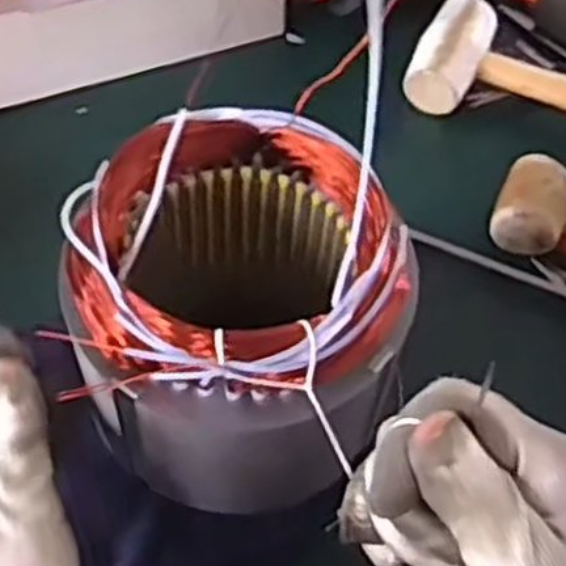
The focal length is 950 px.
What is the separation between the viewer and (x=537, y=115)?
67.7cm

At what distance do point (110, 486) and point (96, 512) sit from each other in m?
0.02

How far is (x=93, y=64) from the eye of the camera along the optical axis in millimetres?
655

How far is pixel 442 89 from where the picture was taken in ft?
2.16

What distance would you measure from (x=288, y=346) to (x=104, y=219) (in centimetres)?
9.7

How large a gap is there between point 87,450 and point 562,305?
0.31m

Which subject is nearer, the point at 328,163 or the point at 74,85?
the point at 328,163

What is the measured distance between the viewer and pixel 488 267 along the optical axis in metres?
0.61

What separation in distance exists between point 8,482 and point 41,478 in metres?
0.01

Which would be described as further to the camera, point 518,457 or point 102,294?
point 102,294

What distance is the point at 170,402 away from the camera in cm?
39.5

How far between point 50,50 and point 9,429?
0.35 metres

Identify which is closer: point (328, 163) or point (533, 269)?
point (328, 163)

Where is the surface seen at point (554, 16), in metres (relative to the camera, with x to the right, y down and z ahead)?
(0.200, -0.195, 0.709)

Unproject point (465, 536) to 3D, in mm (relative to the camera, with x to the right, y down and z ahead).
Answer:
(59, 81, 298)

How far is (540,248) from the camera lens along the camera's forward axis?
59.0 cm

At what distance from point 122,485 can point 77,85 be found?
0.29 meters

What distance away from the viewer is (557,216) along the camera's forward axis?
585 mm

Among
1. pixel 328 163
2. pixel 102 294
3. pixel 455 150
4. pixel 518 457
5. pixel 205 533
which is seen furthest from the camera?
pixel 455 150

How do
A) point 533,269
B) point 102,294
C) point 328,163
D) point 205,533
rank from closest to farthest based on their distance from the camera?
point 102,294, point 328,163, point 205,533, point 533,269

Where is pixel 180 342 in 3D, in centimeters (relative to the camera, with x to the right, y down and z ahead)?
(-4.1, 2.4, 37.3)

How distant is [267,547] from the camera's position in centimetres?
50.7

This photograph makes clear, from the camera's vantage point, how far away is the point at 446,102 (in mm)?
664
